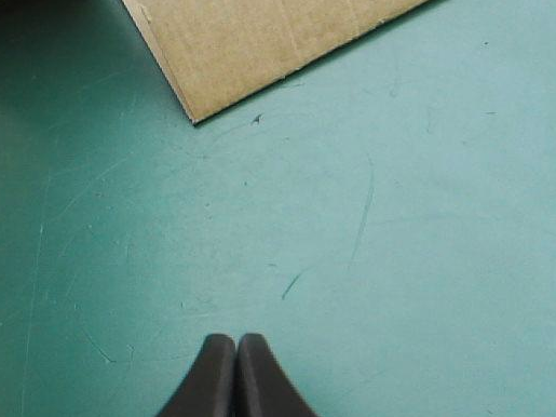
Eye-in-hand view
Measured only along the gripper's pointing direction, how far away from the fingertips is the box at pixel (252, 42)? Approximately 15.0 cm.
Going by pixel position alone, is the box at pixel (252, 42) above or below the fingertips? Above.
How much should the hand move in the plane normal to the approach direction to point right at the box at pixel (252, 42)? Right: 0.9 cm and up: 6.8 cm.
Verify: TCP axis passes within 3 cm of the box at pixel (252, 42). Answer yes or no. no
